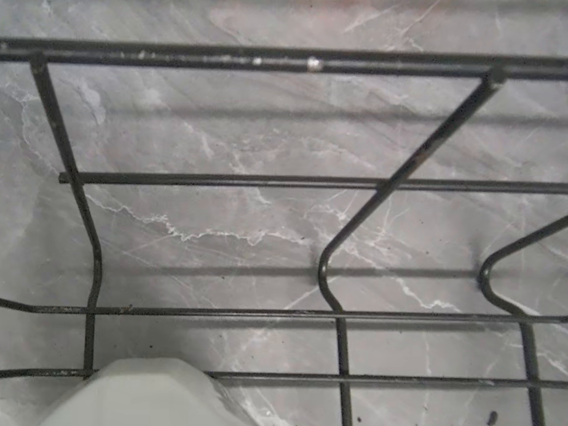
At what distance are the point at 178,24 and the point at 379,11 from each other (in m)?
0.113

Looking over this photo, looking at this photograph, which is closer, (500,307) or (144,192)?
(144,192)

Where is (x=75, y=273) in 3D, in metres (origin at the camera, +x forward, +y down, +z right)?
(0.180, 0.026, -0.099)

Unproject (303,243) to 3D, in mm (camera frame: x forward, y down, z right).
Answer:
(221, 15, 8)

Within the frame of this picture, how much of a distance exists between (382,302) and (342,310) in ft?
0.070

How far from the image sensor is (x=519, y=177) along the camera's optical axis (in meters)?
0.268

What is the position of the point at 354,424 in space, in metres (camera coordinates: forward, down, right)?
(0.202, 0.092, 0.031)

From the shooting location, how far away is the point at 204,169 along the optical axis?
216mm

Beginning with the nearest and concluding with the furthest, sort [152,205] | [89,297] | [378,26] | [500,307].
[89,297] → [152,205] → [500,307] → [378,26]

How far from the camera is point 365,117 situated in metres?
0.253

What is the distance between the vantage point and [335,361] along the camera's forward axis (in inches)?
8.18

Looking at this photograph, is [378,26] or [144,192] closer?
[144,192]

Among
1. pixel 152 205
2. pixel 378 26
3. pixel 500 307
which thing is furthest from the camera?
pixel 378 26

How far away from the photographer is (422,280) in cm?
23.4

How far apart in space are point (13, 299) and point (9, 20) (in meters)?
0.147

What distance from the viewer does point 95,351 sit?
173 millimetres

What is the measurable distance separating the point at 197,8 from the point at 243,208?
4.41 inches

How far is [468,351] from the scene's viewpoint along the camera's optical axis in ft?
0.754

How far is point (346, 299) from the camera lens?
0.218m

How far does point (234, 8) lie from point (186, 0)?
2.7cm

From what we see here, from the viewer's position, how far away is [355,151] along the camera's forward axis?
245mm

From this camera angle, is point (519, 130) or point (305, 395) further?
point (519, 130)

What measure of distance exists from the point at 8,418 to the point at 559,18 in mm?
357
